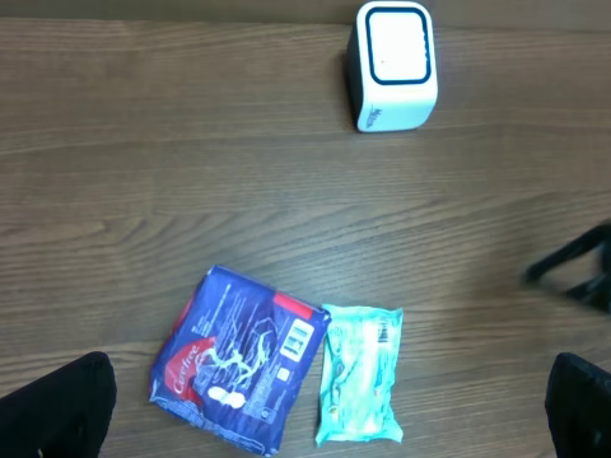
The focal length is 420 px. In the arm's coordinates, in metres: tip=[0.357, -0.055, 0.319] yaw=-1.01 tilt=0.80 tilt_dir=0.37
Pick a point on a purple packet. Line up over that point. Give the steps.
Purple packet: pixel (236, 356)
Where the gripper would land: (261, 371)
Error right in the picture ≈ -0.021 m
Error up in the picture ≈ 0.012 m
Picture right, in the arm's axes = (cos(yaw), sin(yaw)) = (cos(-1.01), sin(-1.01)) = (0.532, -0.847)
Picture up, in the arm's axes = (-sin(yaw), cos(yaw)) = (0.847, 0.532)
Move = error right × picture right + error up × picture up = -0.021 × (0.532, -0.847) + 0.012 × (0.847, 0.532) = (-0.001, 0.024) m
New position = tip + move = (0.357, -0.055) + (-0.001, 0.024) = (0.356, -0.031) m
Distance to move = √((-0.001)² + 0.024²) = 0.024 m
Lined up before moving (within 0.02 m)? 0.024 ≥ 0.02, so no
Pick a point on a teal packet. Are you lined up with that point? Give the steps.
Teal packet: pixel (357, 419)
Where the gripper would land: (261, 371)
Error right in the picture ≈ 0.091 m
Error up in the picture ≈ -0.041 m
Picture right, in the arm's axes = (cos(yaw), sin(yaw)) = (cos(-1.01), sin(-1.01)) = (0.532, -0.847)
Picture up, in the arm's axes = (-sin(yaw), cos(yaw)) = (0.847, 0.532)
Move = error right × picture right + error up × picture up = 0.091 × (0.532, -0.847) + (-0.041) × (0.847, 0.532) = (0.014, -0.099) m
New position = tip + move = (0.357, -0.055) + (0.014, -0.099) = (0.371, -0.154) m
Distance to move = √(0.014² + (-0.099)²) = 0.100 m
Lined up (within 0.02 m)? 0.100 ≥ 0.02, so no
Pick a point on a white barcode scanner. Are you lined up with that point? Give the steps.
White barcode scanner: pixel (391, 48)
Where the gripper would land: (261, 371)
Error right in the picture ≈ 0.122 m
Error up in the picture ≈ 0.333 m
Picture right, in the arm's axes = (cos(yaw), sin(yaw)) = (cos(-1.01), sin(-1.01)) = (0.532, -0.847)
Picture up, in the arm's axes = (-sin(yaw), cos(yaw)) = (0.847, 0.532)
Move = error right × picture right + error up × picture up = 0.122 × (0.532, -0.847) + 0.333 × (0.847, 0.532) = (0.347, 0.074) m
New position = tip + move = (0.357, -0.055) + (0.347, 0.074) = (0.704, 0.019) m
Distance to move = √(0.347² + 0.074²) = 0.355 m
Lined up (within 0.02 m)? 0.355 ≥ 0.02, so no
